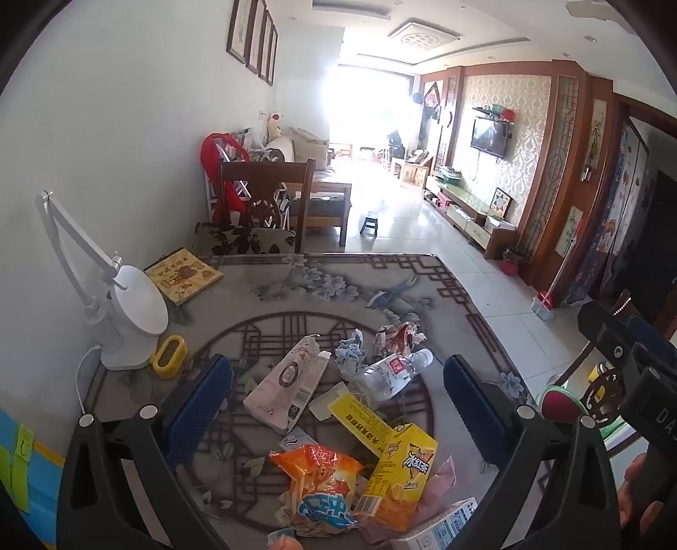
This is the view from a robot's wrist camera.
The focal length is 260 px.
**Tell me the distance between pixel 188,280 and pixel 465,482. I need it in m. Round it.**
Approximately 0.72 m.

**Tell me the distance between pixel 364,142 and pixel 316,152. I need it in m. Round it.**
Approximately 2.07 m.

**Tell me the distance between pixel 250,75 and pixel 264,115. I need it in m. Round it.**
Approximately 0.88 m.

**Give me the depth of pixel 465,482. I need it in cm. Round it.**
Approximately 27 cm.

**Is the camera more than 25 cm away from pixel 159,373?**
Yes.

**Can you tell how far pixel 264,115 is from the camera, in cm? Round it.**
Approximately 229 cm.

